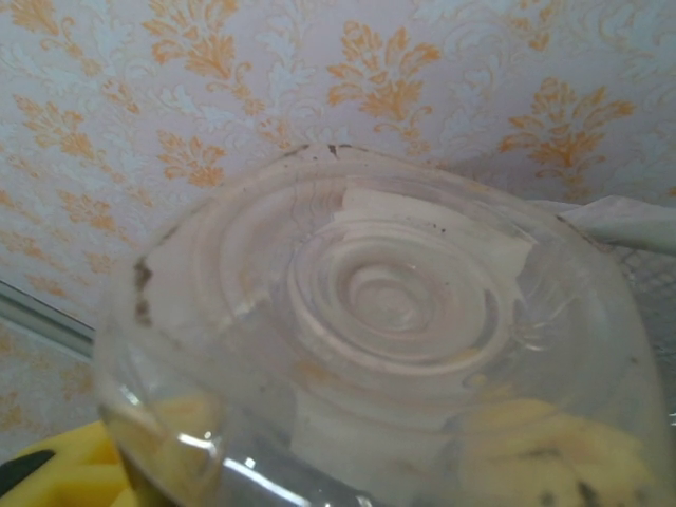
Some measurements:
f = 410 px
1. Please give distance of the spot at (290, 58) from the spot at (59, 443). In metres, please. A rough figure will do.
Straight line: 0.19 metres.
2. If I'm looking through this camera, how far away is the spot at (573, 36)? In metres, please. A rough figure will do.
Around 0.17 metres.
3. Is the spot at (97, 196) further away from the camera than the spot at (25, 418)? True or false?
False.
4. Using depth, how far is the spot at (97, 196) from the spot at (573, 36)? In metres, please. A rough figure will do.
I get 0.34 metres.
5. Based on this photo, what's the distance between the spot at (61, 41) and the spot at (157, 43)? In metres, please. A rough figure will do.
Straight line: 0.06 metres.
